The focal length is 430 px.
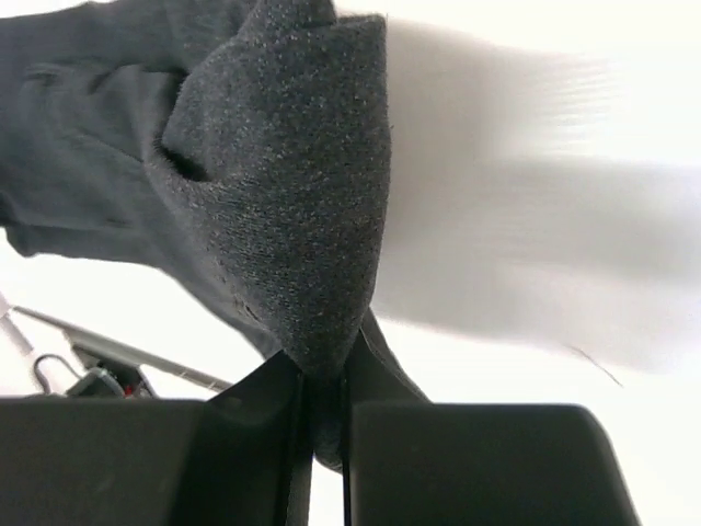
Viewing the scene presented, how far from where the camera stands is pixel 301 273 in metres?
0.088

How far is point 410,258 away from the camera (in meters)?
0.237

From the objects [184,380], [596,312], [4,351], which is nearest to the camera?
[596,312]

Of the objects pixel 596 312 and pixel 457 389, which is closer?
pixel 596 312

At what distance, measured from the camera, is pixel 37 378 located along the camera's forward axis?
0.828 m

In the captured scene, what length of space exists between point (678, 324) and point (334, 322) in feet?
0.562

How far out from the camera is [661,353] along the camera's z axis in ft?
0.638

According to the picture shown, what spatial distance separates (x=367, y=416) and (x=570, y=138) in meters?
0.165

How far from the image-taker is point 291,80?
0.259 feet

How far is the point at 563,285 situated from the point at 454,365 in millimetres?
95

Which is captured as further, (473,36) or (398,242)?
(398,242)

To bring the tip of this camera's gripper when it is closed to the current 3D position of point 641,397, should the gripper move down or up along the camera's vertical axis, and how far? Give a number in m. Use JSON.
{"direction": "down", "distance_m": 0.049}

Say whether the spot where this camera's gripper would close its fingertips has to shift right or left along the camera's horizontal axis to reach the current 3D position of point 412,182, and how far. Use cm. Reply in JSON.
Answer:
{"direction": "right", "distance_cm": 3.6}

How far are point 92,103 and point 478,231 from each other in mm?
221

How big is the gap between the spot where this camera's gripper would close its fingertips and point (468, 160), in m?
0.094

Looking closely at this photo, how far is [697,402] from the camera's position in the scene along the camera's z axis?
0.656ft

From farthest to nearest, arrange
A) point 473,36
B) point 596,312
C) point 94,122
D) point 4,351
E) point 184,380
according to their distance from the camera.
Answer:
point 4,351 → point 184,380 → point 94,122 → point 596,312 → point 473,36

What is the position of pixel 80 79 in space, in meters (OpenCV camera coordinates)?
(-0.152, -0.105, 0.238)

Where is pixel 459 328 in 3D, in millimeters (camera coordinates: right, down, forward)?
(63, 35, 249)

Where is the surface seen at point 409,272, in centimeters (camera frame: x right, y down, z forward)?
(3.3, 0.3, 24.4)

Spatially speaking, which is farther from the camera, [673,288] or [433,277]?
[433,277]

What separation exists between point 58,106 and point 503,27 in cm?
25.0

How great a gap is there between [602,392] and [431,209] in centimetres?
13.4

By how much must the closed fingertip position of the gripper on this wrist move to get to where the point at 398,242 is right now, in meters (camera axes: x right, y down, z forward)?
(0.032, -0.030, 0.086)

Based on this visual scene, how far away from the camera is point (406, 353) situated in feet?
0.940

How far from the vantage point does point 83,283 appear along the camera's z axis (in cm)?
49.2

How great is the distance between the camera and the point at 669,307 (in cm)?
18.1
